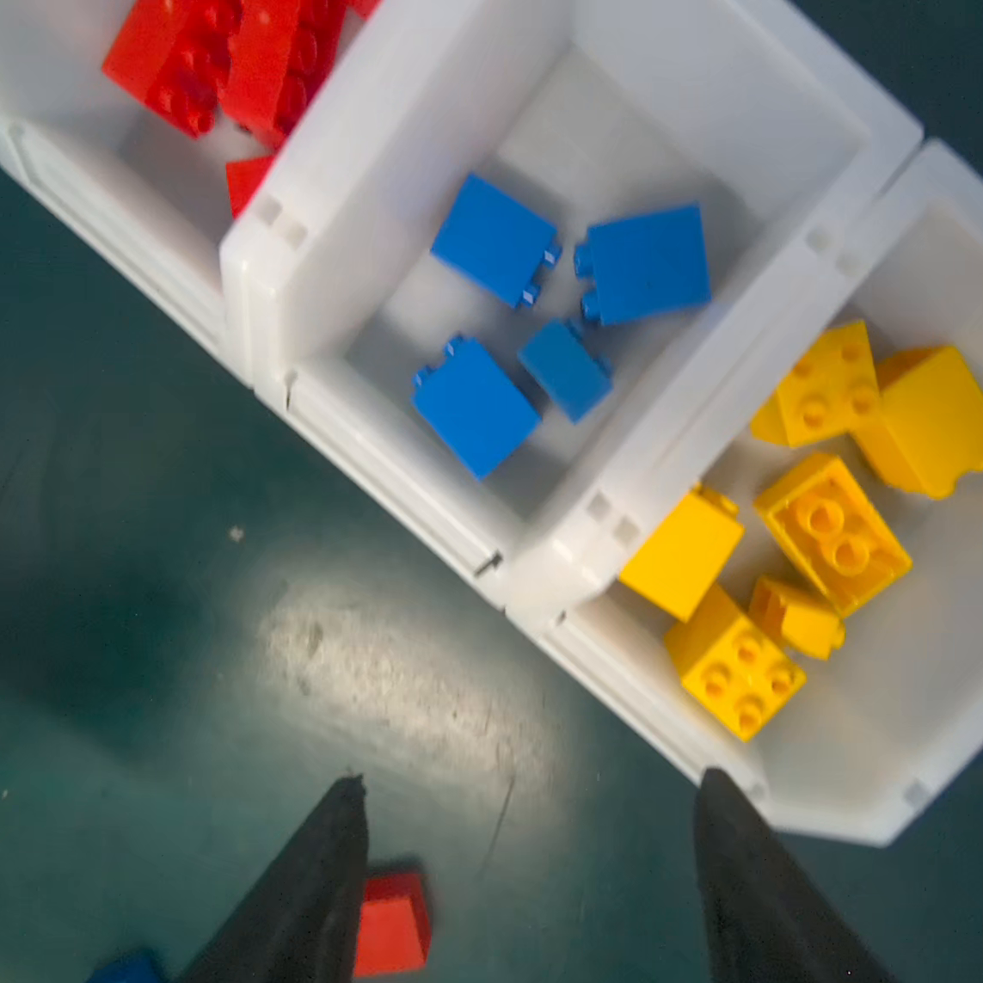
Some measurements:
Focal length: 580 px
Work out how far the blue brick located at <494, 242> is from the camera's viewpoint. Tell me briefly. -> Looking through the camera, the blue brick located at <494, 242> is about 21.6 cm away.
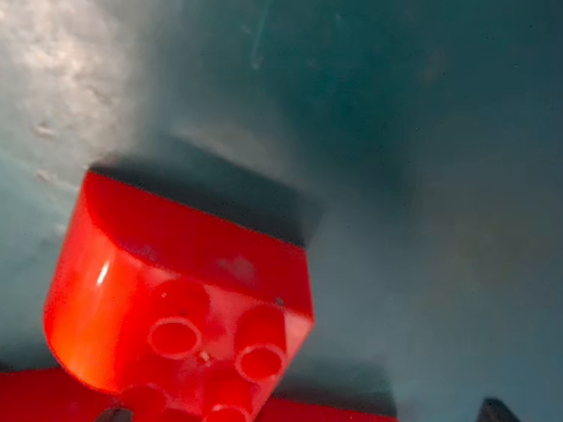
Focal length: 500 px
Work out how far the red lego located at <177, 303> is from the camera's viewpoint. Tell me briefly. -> Looking through the camera, the red lego located at <177, 303> is about 9.0 cm away.
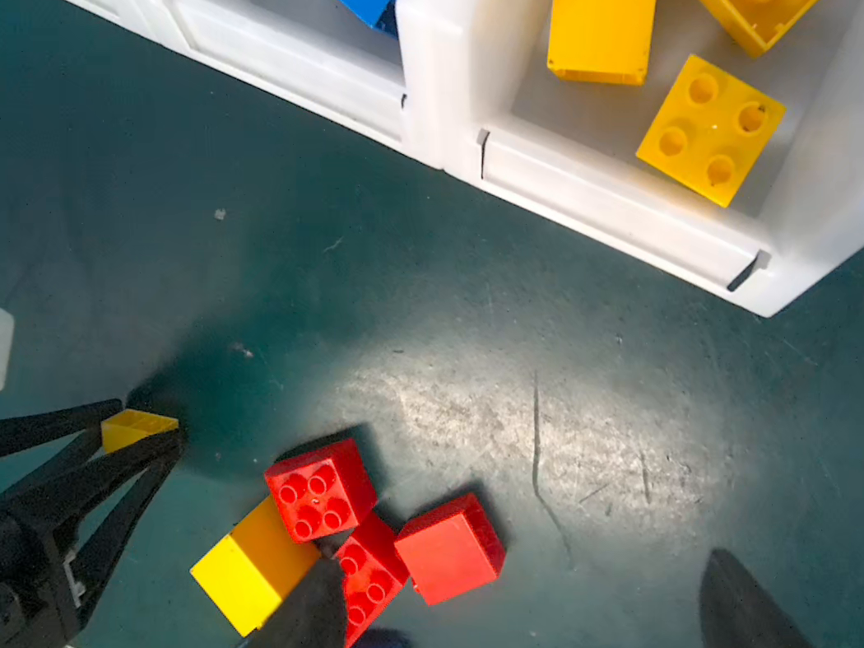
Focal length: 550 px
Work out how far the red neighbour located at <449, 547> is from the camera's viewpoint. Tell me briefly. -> Looking through the camera, the red neighbour located at <449, 547> is about 24.2 cm away.
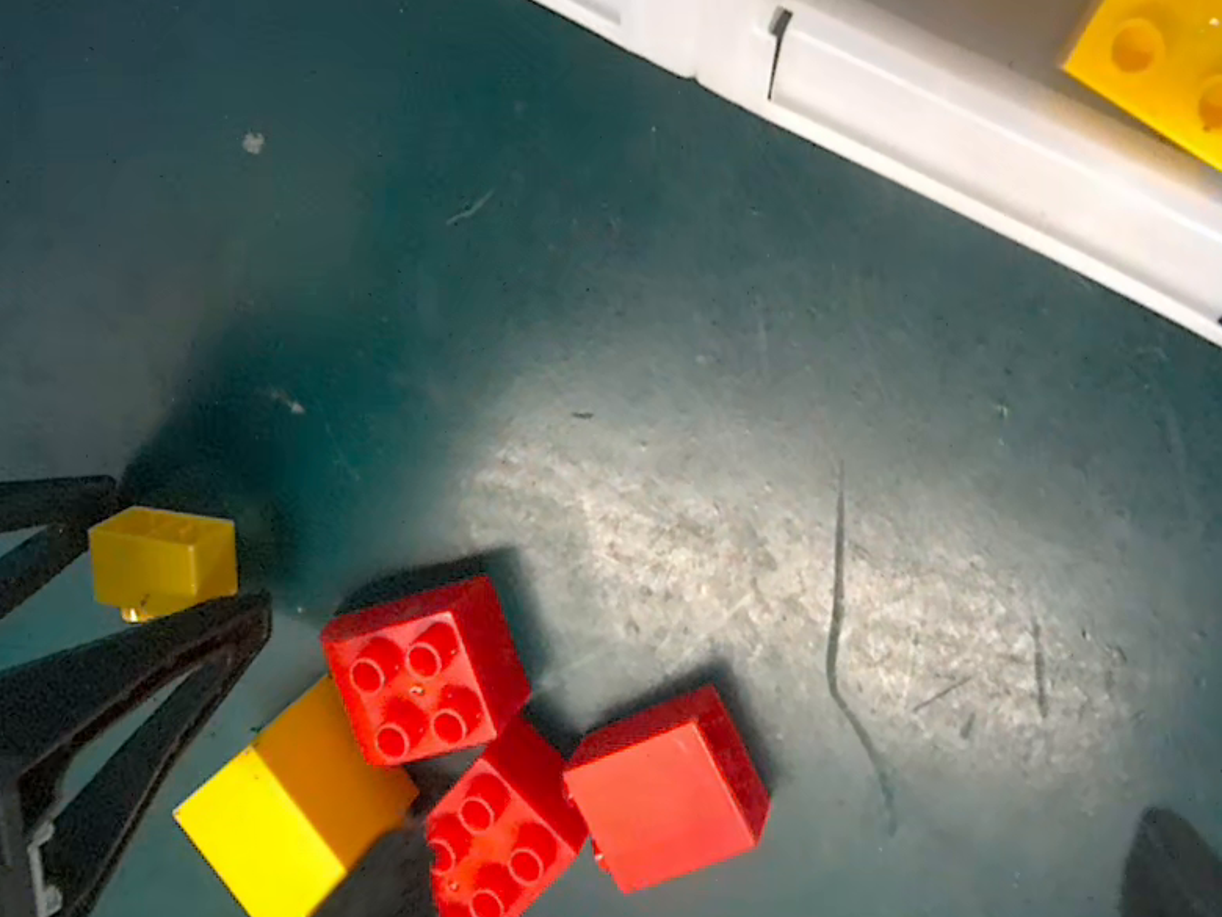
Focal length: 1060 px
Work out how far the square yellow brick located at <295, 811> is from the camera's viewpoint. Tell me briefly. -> Looking through the camera, the square yellow brick located at <295, 811> is about 24.9 cm away.
